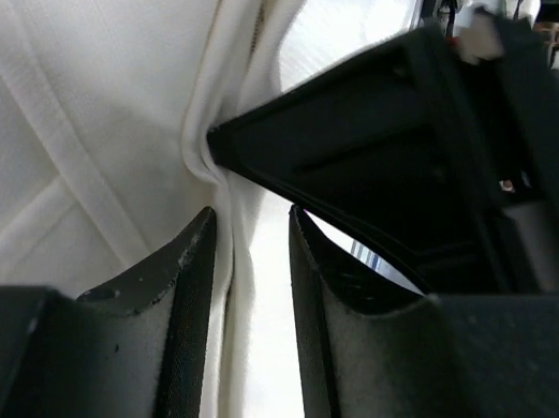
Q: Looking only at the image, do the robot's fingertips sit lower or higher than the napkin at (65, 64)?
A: lower
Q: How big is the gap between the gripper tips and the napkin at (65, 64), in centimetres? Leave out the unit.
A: 7.7
